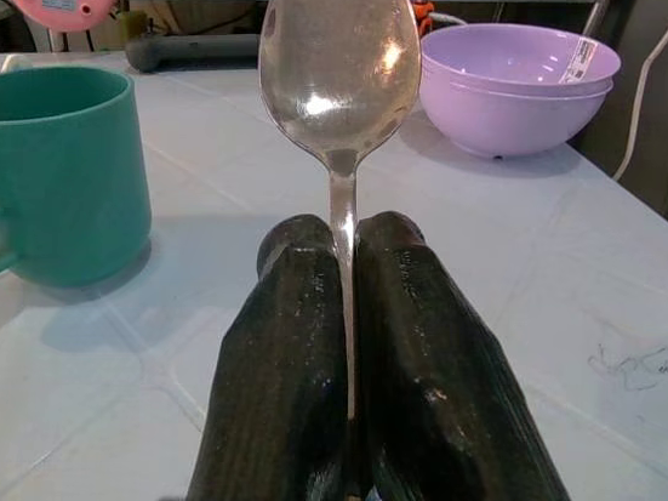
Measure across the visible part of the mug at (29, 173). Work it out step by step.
Actual size ≈ 10.5 cm
Edge pixels: (29, 67), (29, 279)
Size in the image = 279 − 67 = 212 px
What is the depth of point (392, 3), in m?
0.120
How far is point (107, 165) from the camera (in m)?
0.206
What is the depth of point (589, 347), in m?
0.220
